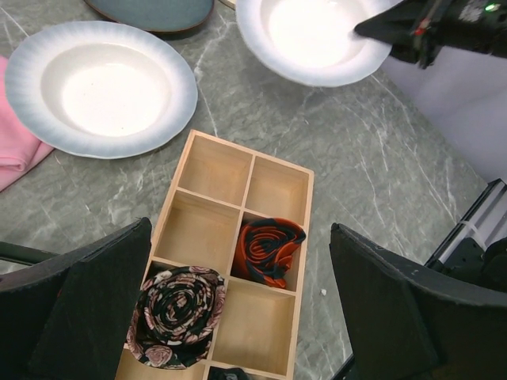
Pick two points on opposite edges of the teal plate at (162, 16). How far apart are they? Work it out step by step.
Physical size: about 15.5 cm
Edge pixels: (104, 16), (208, 16)
Size in the image = 208 - 104 = 104 px
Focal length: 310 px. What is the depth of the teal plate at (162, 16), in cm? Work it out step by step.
Distance = focal length * physical size / size in the image = 310 * 15.5 / 104 = 46.2 cm
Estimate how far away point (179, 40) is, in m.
0.488
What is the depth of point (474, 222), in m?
0.522
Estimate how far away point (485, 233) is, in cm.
51.8
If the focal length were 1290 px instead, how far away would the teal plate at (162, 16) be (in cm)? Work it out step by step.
Distance = focal length * physical size / size in the image = 1290 * 15.5 / 104 = 192.3 cm
